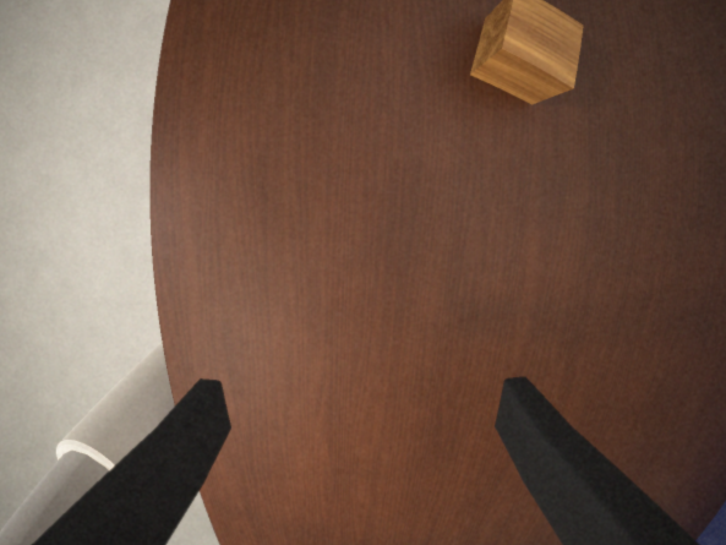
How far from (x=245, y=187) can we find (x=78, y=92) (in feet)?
3.270

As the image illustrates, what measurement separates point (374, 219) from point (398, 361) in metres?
0.088

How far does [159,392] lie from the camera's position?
30.5 centimetres

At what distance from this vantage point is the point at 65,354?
0.828m

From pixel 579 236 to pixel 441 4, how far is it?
172 millimetres

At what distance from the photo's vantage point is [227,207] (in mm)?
182

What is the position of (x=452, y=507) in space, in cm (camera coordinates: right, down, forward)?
(7.8, 20.4, 24.8)

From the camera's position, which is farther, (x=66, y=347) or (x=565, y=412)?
(x=66, y=347)

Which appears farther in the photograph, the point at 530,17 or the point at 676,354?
the point at 676,354

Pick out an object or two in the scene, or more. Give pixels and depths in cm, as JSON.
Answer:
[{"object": "cube", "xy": [528, 48], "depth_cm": 13.1}]

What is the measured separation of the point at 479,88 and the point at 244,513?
35.9 cm

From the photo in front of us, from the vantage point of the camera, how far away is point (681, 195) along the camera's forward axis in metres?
0.200

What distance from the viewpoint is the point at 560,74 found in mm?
135

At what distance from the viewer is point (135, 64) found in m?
0.667

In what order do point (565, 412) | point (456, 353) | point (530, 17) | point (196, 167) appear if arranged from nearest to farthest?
1. point (530, 17)
2. point (196, 167)
3. point (456, 353)
4. point (565, 412)

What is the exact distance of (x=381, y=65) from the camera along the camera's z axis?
17.0 centimetres

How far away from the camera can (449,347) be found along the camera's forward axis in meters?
0.210

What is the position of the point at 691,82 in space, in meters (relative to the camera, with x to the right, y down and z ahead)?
(0.293, -0.169, 0.178)
